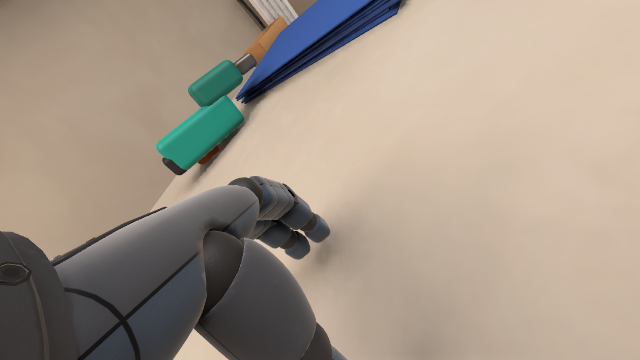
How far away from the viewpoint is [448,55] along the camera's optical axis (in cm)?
24.4

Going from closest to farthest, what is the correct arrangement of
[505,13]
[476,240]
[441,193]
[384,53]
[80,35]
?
[476,240]
[441,193]
[505,13]
[384,53]
[80,35]

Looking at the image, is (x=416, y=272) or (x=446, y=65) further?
(x=446, y=65)

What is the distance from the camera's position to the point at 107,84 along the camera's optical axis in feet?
3.271

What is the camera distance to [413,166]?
0.622 feet

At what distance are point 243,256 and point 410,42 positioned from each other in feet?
1.084

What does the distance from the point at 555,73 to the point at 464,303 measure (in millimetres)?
157

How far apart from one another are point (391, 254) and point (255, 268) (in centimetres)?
11.2

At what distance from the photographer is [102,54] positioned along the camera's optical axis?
99.7 cm

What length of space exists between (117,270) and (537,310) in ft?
0.472

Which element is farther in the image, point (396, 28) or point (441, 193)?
point (396, 28)

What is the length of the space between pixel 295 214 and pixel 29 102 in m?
1.201

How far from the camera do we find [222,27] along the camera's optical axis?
1409mm

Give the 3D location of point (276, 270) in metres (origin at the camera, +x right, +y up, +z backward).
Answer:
(-0.013, -0.026, -0.073)

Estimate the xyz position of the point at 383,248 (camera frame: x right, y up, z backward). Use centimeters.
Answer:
(4.1, -4.5, -16.5)

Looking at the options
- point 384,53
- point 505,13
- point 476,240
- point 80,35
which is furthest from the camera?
point 80,35

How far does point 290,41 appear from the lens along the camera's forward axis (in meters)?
0.616

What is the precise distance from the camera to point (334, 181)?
23.9cm

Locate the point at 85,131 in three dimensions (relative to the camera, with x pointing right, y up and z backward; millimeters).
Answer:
(-865, 179, -932)

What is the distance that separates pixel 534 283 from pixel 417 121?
0.470 feet

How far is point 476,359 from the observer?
0.349ft

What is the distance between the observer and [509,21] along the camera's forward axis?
0.716 feet
